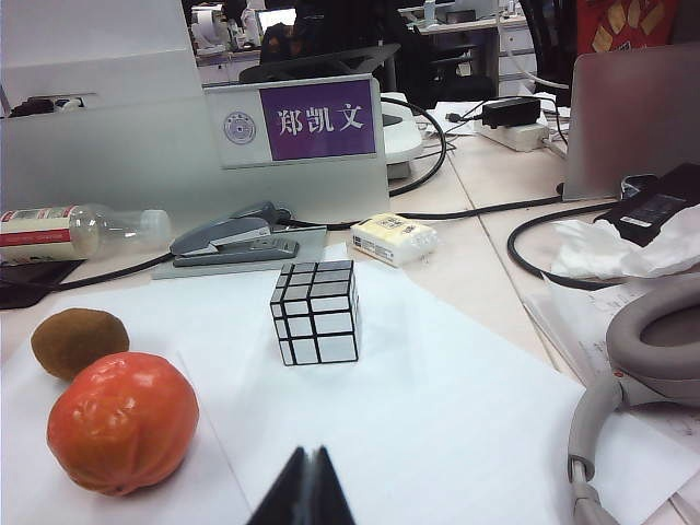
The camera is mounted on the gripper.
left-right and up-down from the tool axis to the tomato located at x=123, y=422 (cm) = 11.3 left, 12.3 down
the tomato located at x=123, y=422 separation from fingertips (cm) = 20.0
